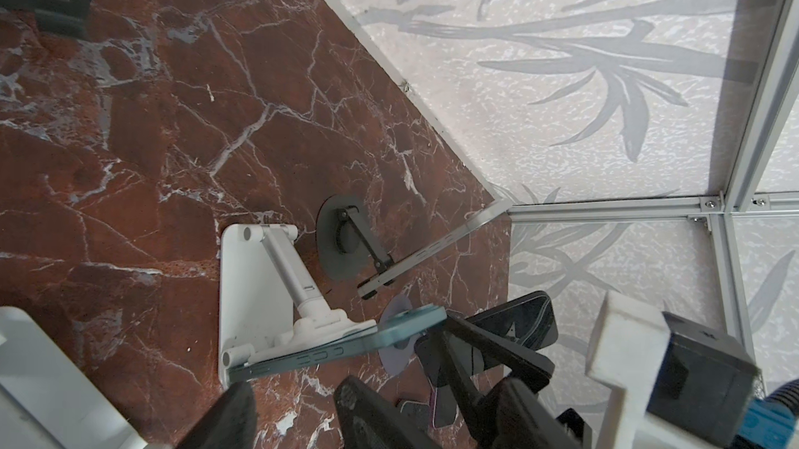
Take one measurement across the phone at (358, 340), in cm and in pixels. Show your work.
Real span ≈ 14.9 cm
Endpoints: (229, 381), (446, 314)
Span in the image = √((446 - 229)² + (381 - 314)²) = 227 px
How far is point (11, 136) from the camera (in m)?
0.187
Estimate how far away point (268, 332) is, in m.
0.291
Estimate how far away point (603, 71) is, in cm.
47.1
